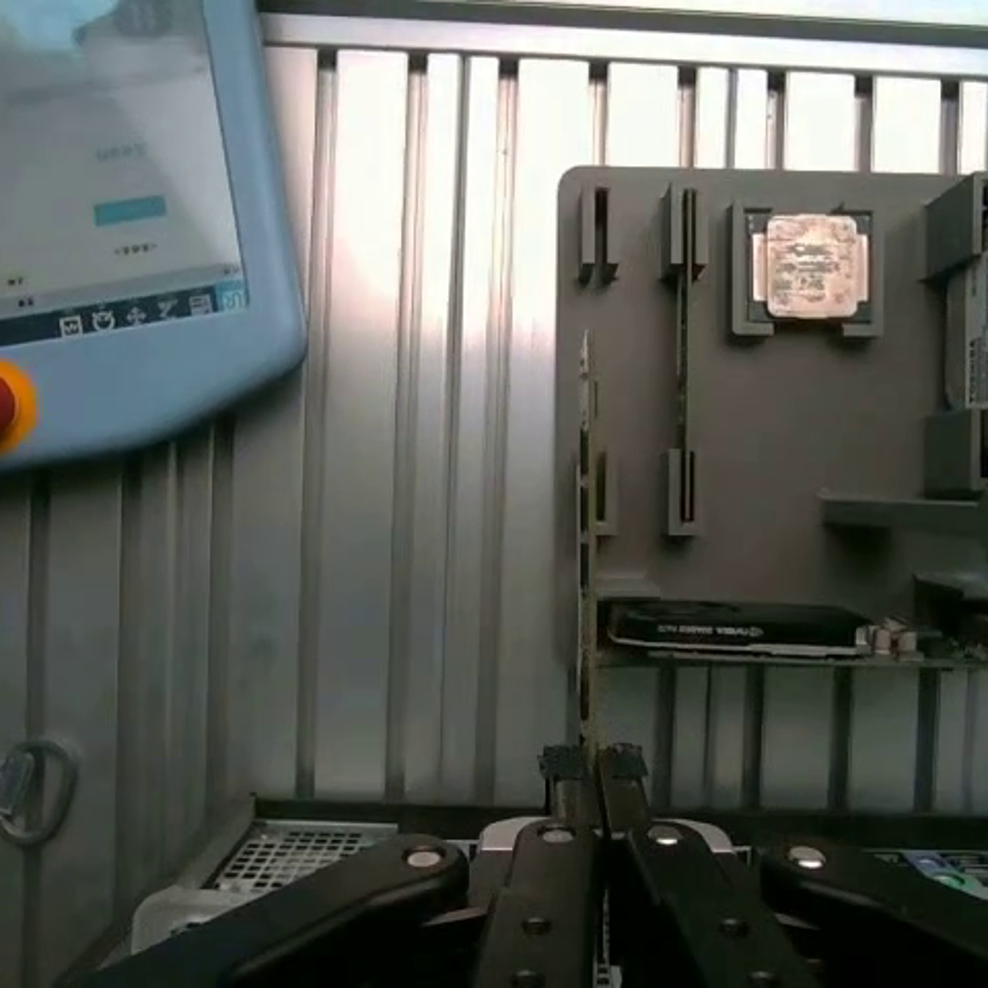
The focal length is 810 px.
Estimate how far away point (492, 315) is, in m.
0.356
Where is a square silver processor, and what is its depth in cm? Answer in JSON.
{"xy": [807, 258], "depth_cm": 33.8}
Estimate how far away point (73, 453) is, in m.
0.315
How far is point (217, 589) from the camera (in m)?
0.354
